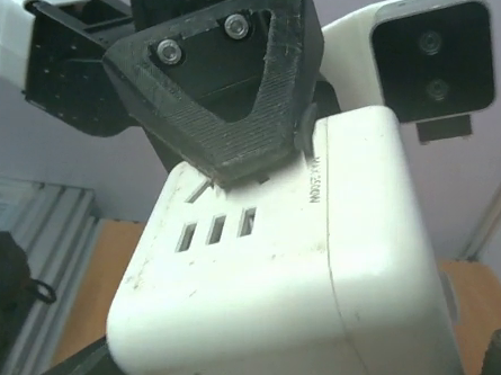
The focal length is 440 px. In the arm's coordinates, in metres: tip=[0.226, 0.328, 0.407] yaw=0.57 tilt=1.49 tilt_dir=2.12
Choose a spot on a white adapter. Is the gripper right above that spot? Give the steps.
White adapter: pixel (279, 312)
Spot straight below the gripper: (316, 353)
Offset right in the picture ≈ -0.013 m
Offset up in the picture ≈ -0.015 m (measured parallel to the ground, though from here the point appears above the landing spot)
Picture right, in the arm's axes = (cos(yaw), sin(yaw)) = (cos(0.57), sin(0.57)) = (0.842, 0.540)
Picture up, in the arm's axes = (-sin(yaw), cos(yaw)) = (-0.540, 0.842)
Move = offset right · picture right + offset up · picture up = -0.013 · (0.842, 0.540) + (-0.015) · (-0.540, 0.842) = (-0.003, -0.020) m
Goal = tip + move = (0.226, 0.328) + (-0.003, -0.020) = (0.223, 0.308) m
Distance to move = √((-0.003)² + (-0.020)²) = 0.02022 m
Lined up (within 0.02 m)? 0.02022 ≥ 0.02, so no
